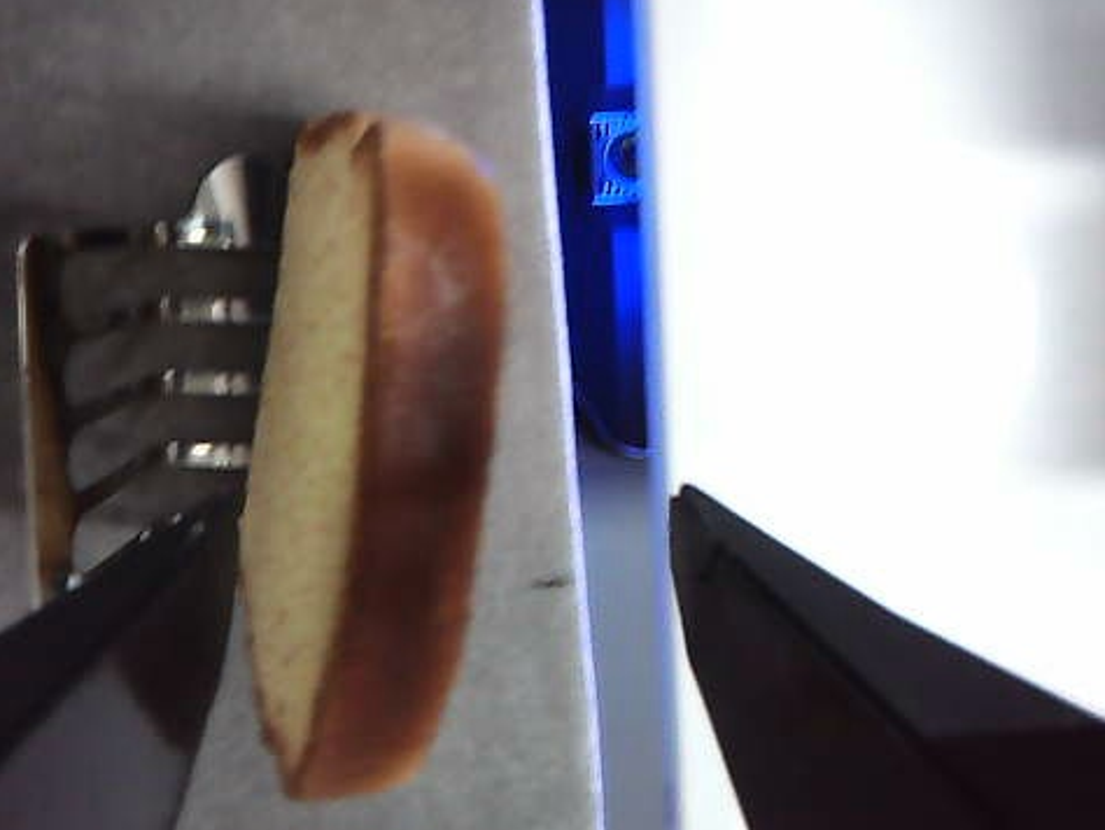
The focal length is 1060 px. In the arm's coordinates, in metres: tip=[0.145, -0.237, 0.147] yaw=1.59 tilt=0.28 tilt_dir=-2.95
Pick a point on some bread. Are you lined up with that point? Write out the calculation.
Bread: pixel (381, 451)
Spot straight below the gripper: (458, 502)
Gap right in the image ≈ -0.010 m
Gap up in the image ≈ 0.007 m
Image right, in the arm's axes = (cos(yaw), sin(yaw)) = (cos(1.59), sin(1.59)) = (-0.019, 1.000)
Image up, in the arm's axes = (-sin(yaw), cos(yaw)) = (-1.000, -0.019)
Move = gap right * image right + gap up * image up = -0.010 * (-0.019, 1.000) + 0.007 * (-1.000, -0.019) = (-0.007, -0.010) m
Goal = tip + move = (0.145, -0.237) + (-0.007, -0.010) = (0.138, -0.247) m
Length of the move = sqrt((-0.007)^2 + (-0.010)^2) = 0.012 m
Lined up (within 0.02 m)? 0.012 < 0.02, so yes
